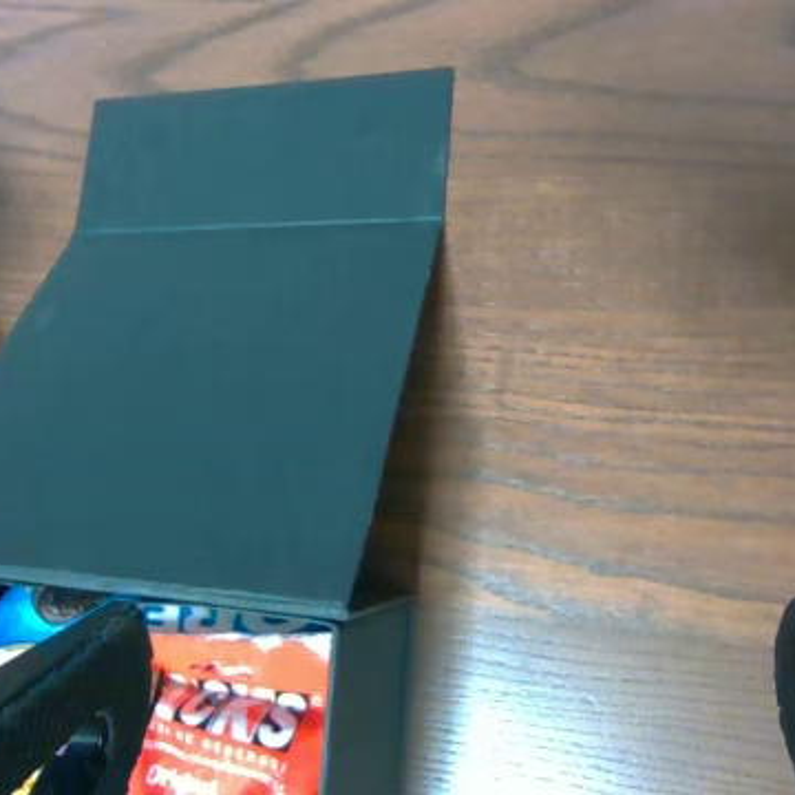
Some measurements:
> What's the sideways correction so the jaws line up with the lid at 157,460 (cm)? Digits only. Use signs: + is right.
-11.3
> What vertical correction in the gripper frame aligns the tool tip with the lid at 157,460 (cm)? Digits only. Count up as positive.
-6.5
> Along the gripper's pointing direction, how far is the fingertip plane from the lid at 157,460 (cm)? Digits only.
16.5
